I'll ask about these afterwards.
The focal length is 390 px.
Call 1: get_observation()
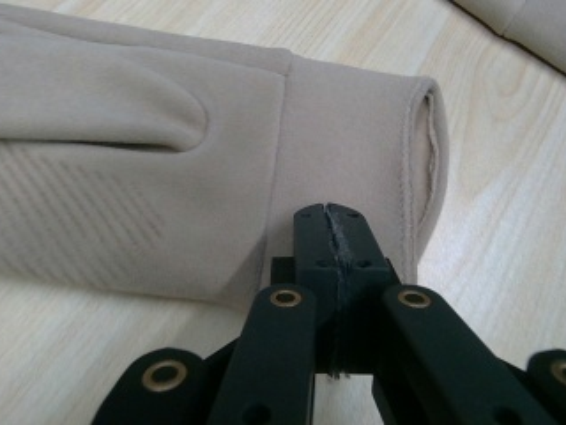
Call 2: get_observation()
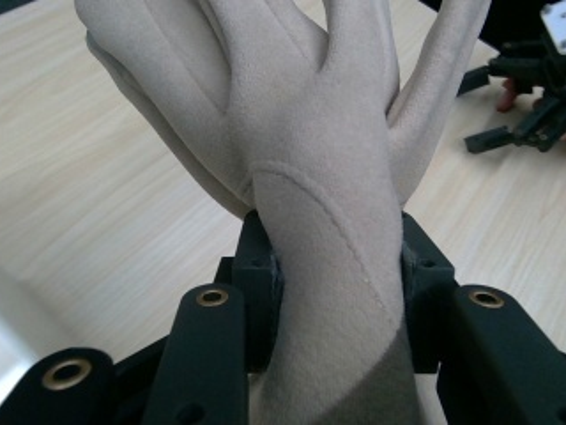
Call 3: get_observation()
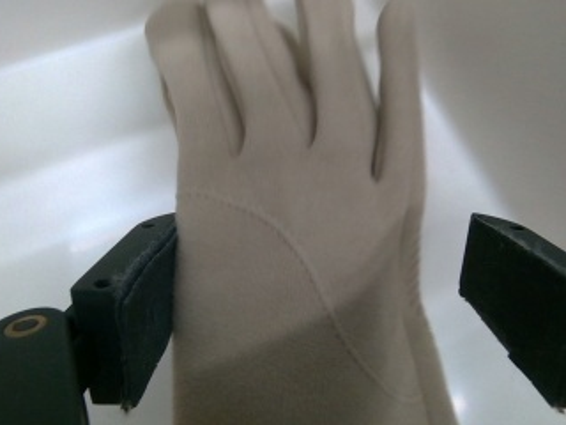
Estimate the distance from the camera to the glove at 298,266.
~0.096 meters

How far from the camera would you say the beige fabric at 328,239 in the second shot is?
~0.079 meters

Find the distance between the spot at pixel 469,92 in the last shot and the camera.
~0.175 meters

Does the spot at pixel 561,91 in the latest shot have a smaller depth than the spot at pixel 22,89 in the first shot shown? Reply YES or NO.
NO

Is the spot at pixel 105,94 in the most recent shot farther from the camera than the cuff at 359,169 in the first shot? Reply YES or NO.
YES

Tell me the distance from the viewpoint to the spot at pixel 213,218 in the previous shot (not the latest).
~0.315 meters

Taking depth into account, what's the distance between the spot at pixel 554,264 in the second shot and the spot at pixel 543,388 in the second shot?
~0.368 meters

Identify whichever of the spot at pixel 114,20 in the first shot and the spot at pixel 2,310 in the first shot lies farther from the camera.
the spot at pixel 114,20 in the first shot

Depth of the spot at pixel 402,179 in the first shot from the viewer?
~0.115 meters

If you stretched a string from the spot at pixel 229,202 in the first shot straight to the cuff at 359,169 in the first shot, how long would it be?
~0.041 meters

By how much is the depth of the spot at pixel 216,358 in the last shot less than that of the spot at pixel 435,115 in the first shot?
0.053 meters

